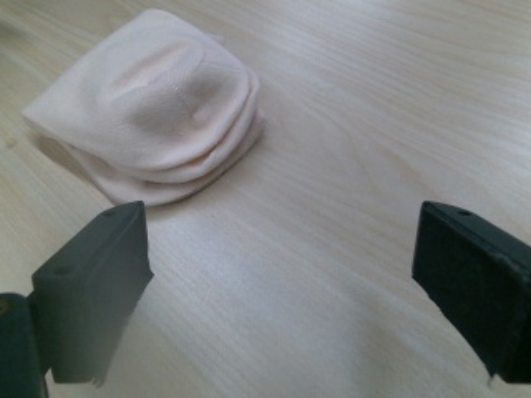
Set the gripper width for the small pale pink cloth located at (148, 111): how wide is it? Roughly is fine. I'd say 8 cm.
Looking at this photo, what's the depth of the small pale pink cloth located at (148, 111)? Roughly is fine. The camera is 14 cm from the small pale pink cloth located at (148, 111).
